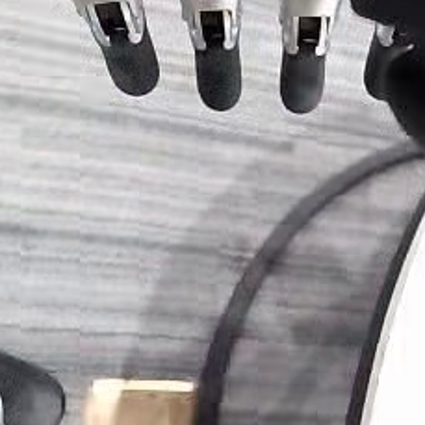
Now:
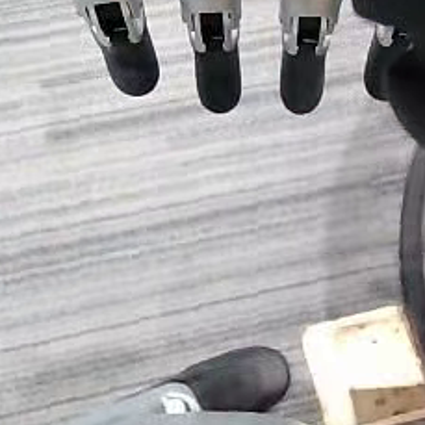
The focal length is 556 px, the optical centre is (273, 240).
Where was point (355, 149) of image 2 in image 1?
[214, 212]
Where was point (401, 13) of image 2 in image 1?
on the gripper
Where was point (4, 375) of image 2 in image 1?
out of view
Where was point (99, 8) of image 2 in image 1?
on the gripper
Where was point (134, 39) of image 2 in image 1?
on the gripper
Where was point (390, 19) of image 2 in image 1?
on the gripper
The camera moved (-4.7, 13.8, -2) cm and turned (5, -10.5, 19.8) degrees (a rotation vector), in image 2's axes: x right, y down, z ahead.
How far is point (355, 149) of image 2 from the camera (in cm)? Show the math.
In image 1: (214, 212)
Lens distortion: small
Corrected for the turn = (214, 212) rotated by (-5, 10.5, -19.8) degrees = (317, 264)
Disparity in y = 264 - 149 = 115 px
Pixels from centre = 264 - 240 = 24 px
Depth = (focal length · move down - pixels from centre · move ahead) / disparity = (556 · 13.8 - 24 · (-2)) / 115 = (7672.8 - (-48)) / 115 = 7720.8 / 115 = 67.1 cm
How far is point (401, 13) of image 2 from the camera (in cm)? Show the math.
In image 1: it moves with the camera, so can't triangulate
Depth by eye ≈ 6.5 cm
